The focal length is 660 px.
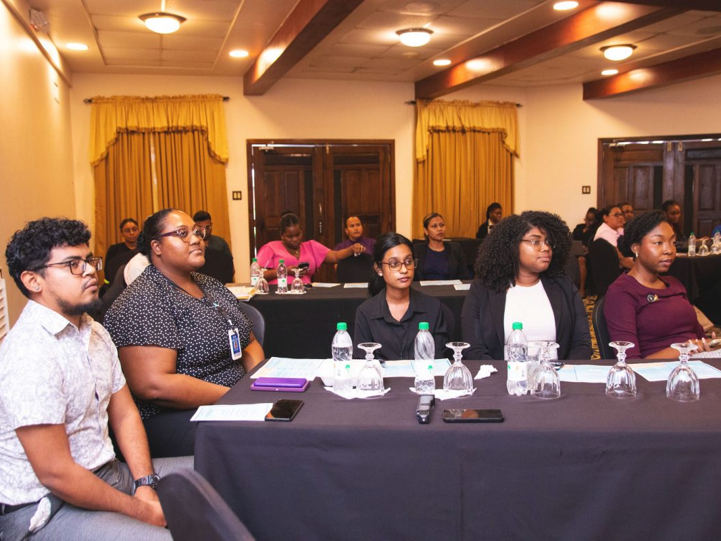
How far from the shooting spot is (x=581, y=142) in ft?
32.9

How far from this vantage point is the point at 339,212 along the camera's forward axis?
31.8ft

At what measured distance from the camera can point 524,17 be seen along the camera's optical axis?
6.24 metres

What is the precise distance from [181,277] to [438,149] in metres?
7.37

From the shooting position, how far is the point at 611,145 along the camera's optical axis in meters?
9.96

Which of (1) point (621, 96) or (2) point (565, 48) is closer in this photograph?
(2) point (565, 48)

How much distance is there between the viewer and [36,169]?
597cm

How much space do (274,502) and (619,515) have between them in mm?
1025

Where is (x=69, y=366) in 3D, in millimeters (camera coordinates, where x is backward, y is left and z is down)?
(-1951, 850, 279)

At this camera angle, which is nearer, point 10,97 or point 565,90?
point 10,97

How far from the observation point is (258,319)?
131 inches

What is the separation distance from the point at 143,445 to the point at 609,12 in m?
5.42

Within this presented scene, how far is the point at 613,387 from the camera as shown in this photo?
2.19 m

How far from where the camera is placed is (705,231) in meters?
9.79

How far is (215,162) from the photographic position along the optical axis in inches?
359

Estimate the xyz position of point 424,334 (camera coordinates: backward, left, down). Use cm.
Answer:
(-270, -26, 26)

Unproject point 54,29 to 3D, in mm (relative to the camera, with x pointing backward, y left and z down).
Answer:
(-6452, 2954, -2327)

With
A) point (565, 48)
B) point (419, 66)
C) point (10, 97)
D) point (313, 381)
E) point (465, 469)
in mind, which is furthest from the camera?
point (419, 66)

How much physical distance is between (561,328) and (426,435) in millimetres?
1392

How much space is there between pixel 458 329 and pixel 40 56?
4917mm

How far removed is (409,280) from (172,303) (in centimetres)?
112

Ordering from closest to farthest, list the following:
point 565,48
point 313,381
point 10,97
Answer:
point 313,381 → point 10,97 → point 565,48

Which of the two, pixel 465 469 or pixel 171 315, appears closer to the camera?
pixel 465 469
